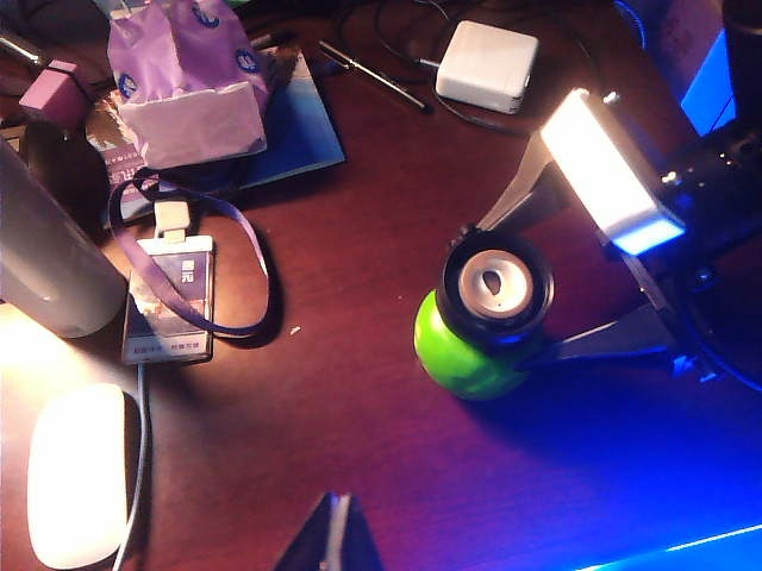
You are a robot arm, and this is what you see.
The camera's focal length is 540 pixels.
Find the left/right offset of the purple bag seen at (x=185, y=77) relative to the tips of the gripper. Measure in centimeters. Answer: 14.3 centimeters to the left
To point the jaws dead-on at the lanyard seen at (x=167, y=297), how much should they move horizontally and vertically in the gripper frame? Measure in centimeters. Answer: 16.0 centimeters to the left and 12.4 centimeters down
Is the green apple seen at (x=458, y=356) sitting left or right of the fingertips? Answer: right
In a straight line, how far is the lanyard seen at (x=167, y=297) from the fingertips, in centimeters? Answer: ~34.8 centimeters
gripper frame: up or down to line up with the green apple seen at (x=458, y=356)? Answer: down
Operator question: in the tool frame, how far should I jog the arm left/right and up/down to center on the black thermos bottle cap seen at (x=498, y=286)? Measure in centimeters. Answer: 6.6 centimeters to the right and 6.5 centimeters down
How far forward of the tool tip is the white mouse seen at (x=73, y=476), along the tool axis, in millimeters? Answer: ~174 millimeters
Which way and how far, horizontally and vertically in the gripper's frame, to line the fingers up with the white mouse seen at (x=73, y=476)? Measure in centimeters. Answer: 19.2 centimeters to the left and 19.0 centimeters down
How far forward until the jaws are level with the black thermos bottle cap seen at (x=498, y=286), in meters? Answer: ~0.197 meters
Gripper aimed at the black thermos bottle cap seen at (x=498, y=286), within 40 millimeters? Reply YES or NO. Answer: NO
